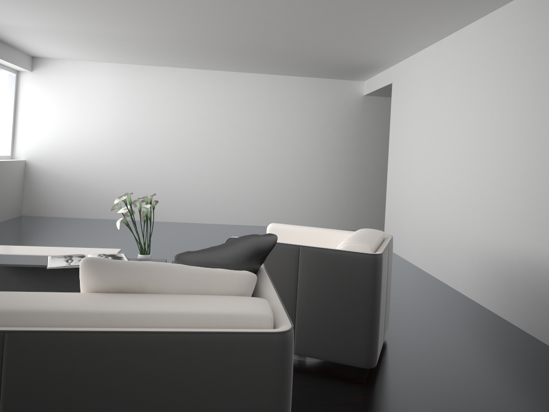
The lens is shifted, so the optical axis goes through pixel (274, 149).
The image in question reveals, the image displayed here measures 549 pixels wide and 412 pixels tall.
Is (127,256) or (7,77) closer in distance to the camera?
(127,256)

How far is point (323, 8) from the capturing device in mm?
4248

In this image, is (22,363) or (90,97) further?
(90,97)

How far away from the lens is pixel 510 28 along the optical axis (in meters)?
3.78

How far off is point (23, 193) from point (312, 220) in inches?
182

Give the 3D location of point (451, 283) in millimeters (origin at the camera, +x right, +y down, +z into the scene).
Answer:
(1692, 1285, 4522)

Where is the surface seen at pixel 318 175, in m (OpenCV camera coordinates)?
(0.73, 0.43, 7.86)

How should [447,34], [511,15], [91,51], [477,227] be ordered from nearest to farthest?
1. [511,15]
2. [477,227]
3. [447,34]
4. [91,51]

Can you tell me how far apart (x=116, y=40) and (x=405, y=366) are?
5.02 meters

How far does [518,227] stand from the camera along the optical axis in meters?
3.53

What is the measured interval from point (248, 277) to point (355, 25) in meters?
3.69

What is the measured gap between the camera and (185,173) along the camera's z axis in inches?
301

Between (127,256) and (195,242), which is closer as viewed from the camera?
(127,256)

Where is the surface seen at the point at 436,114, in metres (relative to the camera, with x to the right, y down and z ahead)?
(1.74, -0.37, 5.06)

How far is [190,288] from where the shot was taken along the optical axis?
4.91 feet

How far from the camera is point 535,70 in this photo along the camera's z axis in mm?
3442

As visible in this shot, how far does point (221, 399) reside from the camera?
1284 millimetres

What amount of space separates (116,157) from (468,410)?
253 inches

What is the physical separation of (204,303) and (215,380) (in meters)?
0.21

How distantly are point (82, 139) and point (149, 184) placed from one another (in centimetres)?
127

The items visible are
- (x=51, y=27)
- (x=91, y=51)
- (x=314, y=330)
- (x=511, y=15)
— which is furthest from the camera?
(x=91, y=51)

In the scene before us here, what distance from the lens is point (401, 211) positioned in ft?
19.5

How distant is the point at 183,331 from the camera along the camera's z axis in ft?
4.19
